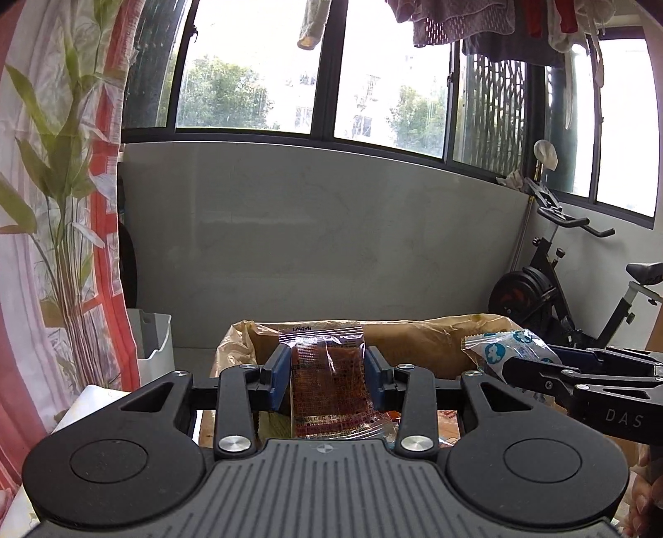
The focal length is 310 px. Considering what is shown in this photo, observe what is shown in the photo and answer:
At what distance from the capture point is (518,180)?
1.604 metres

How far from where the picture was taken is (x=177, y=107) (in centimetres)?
116.7

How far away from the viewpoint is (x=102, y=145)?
460 mm

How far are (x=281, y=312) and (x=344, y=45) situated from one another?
4.627 feet

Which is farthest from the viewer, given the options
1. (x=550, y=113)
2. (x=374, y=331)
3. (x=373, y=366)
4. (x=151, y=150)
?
(x=550, y=113)

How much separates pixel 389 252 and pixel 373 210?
9.31 inches

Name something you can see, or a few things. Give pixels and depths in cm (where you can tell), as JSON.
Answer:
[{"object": "red curtain", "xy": [62, 207]}, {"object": "grey wall", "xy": [331, 240], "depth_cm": 143.5}, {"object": "white bin", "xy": [153, 339], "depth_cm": 98.7}, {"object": "exercise bike", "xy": [526, 298], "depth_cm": 141.1}, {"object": "brown cardboard box", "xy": [418, 335], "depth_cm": 31.2}]

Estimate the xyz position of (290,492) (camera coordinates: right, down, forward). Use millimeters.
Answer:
(-6, 39, 47)

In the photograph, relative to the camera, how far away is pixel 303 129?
136.9cm

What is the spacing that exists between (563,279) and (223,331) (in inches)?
74.56

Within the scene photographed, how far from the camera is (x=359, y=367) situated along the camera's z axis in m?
0.147

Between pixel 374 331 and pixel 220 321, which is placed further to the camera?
pixel 220 321

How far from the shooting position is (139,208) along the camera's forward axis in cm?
115.1

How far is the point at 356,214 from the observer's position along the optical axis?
1.426 metres

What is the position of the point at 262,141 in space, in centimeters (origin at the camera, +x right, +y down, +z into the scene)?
(-28.4, -62.6, 128.1)

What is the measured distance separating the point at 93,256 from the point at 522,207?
6.894 feet

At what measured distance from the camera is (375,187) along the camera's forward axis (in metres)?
1.401

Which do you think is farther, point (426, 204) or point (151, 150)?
point (426, 204)
